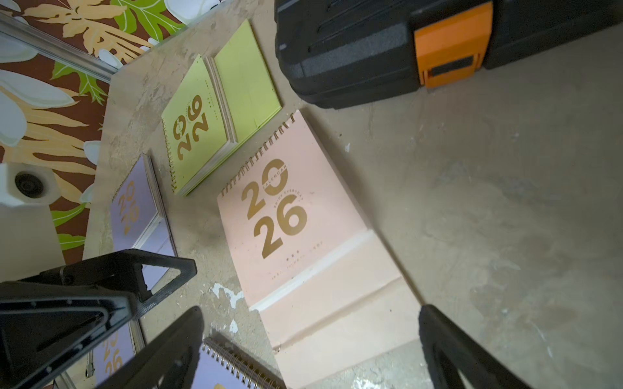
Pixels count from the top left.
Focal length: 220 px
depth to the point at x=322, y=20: 6.2 inches
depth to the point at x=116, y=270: 8.6 inches
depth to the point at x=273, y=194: 9.5 inches
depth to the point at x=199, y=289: 11.9 inches
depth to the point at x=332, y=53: 6.0 inches
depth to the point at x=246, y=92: 11.4 inches
